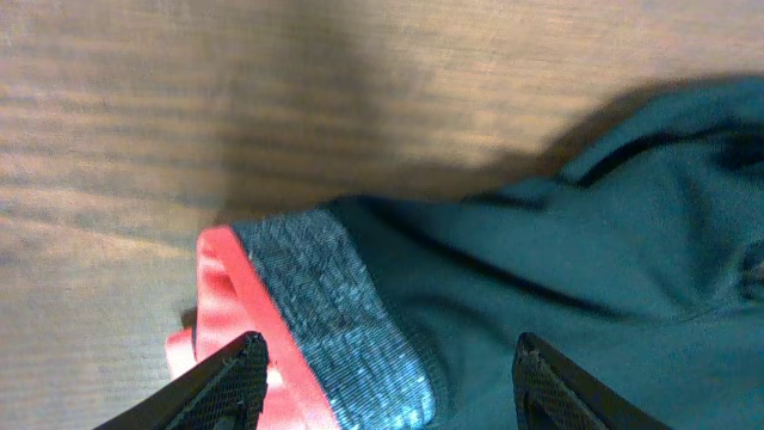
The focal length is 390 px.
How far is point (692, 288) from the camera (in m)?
0.21
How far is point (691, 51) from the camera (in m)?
0.23
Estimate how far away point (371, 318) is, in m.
0.14
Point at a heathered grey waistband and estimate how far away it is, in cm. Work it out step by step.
Position in the image: (353, 345)
Edge pixels: (296, 342), (378, 297)
Size in the image = √((378 - 296)² + (342 - 297)²) = 94 px
Actual size ≈ 3.4 cm
Depth = focal length · actual size / size in the image = 390 · 3.4 / 94 = 14.1 cm
